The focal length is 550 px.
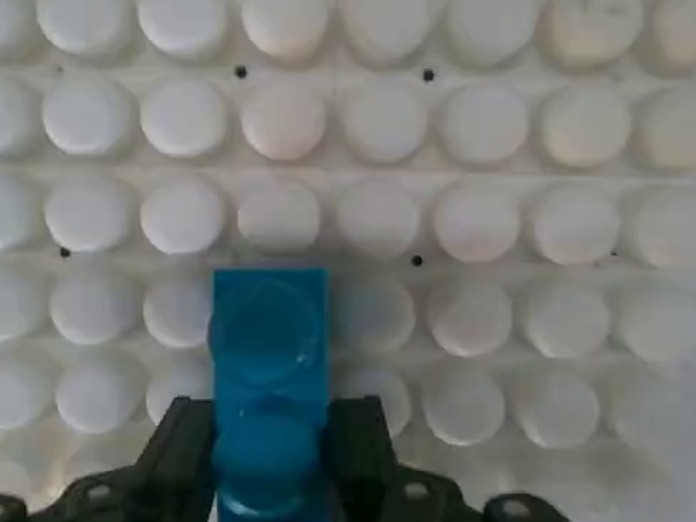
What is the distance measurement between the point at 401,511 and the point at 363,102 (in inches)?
4.66

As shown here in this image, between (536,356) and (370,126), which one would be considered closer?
(370,126)

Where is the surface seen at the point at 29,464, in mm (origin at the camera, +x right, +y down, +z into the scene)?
(-111, 71, 184)

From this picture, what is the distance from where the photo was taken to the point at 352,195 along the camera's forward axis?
0.571ft

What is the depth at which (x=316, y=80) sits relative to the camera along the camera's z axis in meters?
0.172

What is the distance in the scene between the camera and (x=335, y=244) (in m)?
0.180

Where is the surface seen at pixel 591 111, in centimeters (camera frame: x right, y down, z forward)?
(7.5, -4.6, 17.2)

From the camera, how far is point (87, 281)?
175 mm

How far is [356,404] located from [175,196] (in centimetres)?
8.7

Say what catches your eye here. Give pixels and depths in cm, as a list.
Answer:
- blue block (268, 343): 12.9 cm

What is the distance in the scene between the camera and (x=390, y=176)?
0.583ft

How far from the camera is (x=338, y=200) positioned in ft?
0.583

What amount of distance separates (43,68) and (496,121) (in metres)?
0.145

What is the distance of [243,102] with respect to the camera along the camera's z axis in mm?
171

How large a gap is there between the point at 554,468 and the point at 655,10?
0.153 metres

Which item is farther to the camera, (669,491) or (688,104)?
(669,491)

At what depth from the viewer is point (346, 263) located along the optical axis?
0.596 feet

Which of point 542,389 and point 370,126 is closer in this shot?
point 370,126
